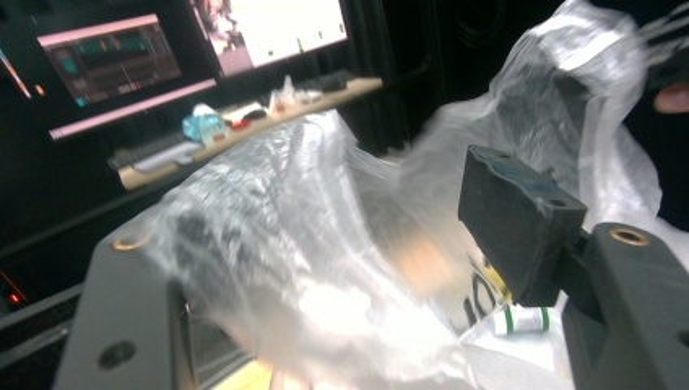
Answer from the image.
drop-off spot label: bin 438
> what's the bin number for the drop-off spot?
the drop-off spot is bin 438.
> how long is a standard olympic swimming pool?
an olympic swimming pool is 50 metres long.
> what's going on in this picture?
a dark gripper is up close to a crumpled clear plastic bag, with a cluttered shelf and lit screens in the dim background.
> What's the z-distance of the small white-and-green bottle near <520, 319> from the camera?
The depth is 1.3 ft.
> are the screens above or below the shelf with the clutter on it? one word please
above
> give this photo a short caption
gripper by a clear plastic bag
